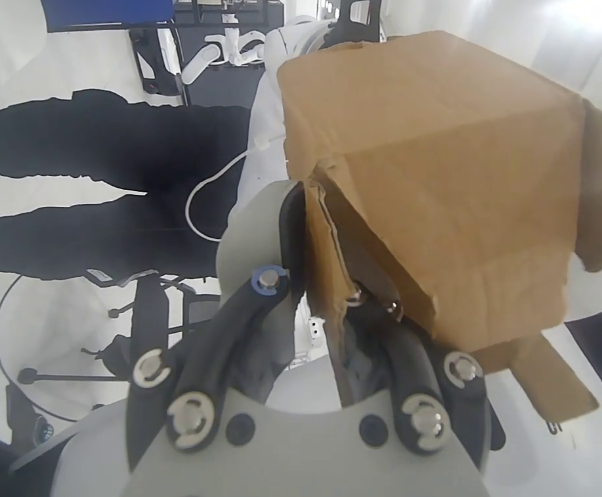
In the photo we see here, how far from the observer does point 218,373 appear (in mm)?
72

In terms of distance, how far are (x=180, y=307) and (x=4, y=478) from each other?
5.031ft

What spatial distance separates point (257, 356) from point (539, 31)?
6093 mm

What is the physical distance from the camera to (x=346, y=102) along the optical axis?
0.10 m

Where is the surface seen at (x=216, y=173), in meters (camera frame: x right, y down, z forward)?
(-0.195, -0.172, 0.713)

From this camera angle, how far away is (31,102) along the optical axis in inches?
28.48

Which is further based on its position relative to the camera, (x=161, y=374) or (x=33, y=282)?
(x=33, y=282)

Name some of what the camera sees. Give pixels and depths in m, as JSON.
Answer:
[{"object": "carton", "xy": [440, 162], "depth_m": 0.080}]

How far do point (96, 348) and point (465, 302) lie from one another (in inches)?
85.28

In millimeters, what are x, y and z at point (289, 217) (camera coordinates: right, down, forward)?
(-4, -11, 114)

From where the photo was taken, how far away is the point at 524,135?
7.7 cm

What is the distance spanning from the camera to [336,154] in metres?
0.08

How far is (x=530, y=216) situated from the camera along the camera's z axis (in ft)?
0.27

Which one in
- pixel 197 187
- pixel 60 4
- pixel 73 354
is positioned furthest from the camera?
pixel 73 354

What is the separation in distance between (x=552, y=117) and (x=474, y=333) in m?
0.06

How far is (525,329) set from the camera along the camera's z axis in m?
0.09

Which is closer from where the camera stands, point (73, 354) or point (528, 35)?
point (73, 354)

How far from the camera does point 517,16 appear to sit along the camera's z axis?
4.13m
